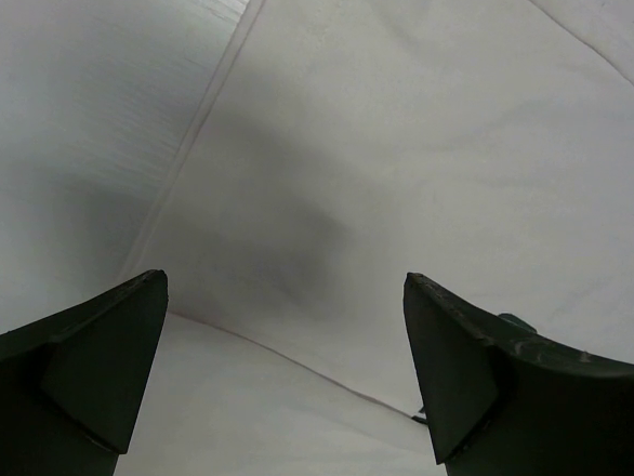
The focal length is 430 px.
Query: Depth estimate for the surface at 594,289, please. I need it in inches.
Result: 9.3
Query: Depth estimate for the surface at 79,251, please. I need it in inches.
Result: 7.4
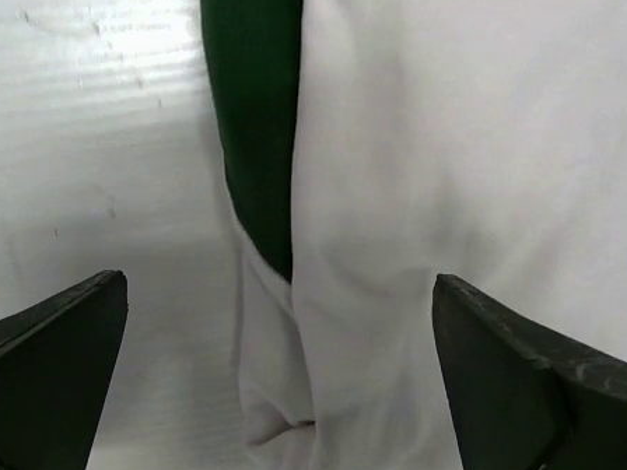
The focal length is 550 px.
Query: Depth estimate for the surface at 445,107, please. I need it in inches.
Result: 6.6
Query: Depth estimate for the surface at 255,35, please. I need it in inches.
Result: 5.8
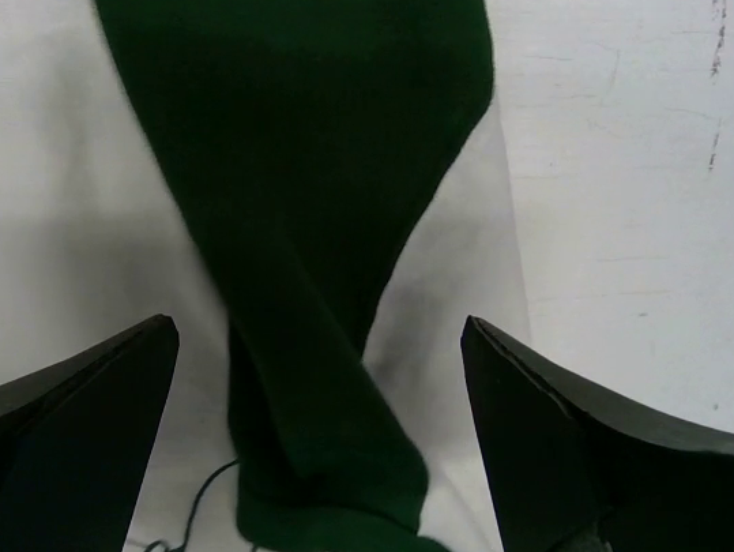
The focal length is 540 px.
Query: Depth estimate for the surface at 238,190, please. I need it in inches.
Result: 5.8
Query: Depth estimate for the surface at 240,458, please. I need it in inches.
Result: 7.1
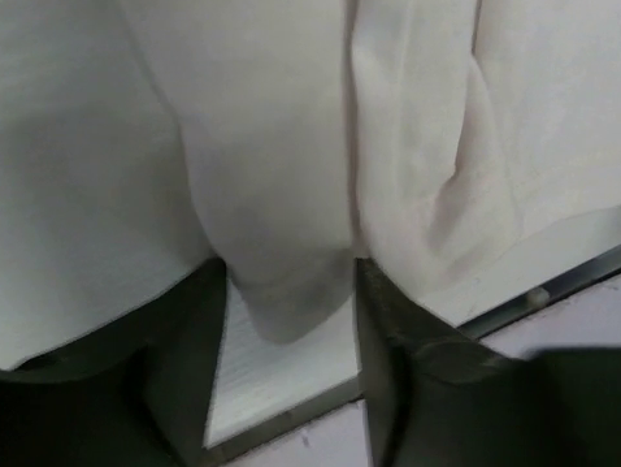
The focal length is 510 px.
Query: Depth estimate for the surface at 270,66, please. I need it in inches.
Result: 4.6
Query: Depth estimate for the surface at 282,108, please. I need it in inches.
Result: 4.8
